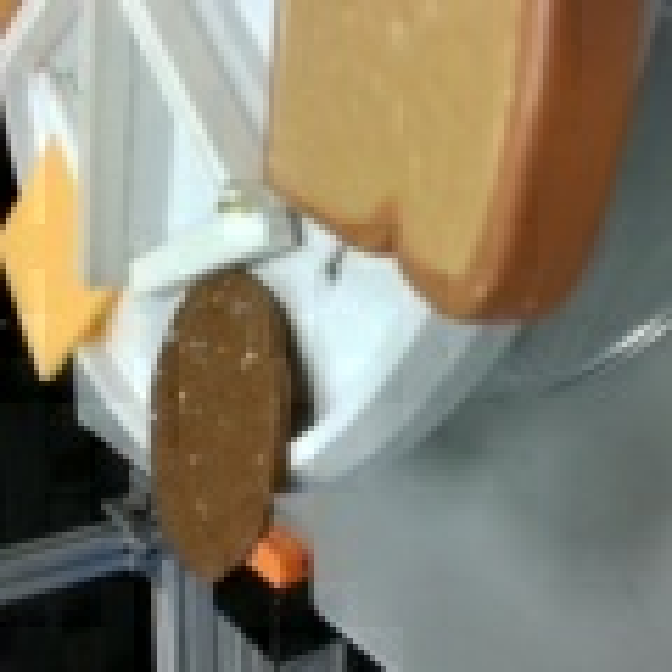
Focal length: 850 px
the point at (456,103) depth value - 0.10 metres
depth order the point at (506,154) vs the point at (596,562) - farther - The point at (596,562)
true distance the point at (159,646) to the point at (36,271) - 0.38 metres
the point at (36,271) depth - 0.28 metres
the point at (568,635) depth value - 0.25 metres
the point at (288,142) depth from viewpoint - 0.15 metres
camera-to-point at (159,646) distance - 0.59 metres
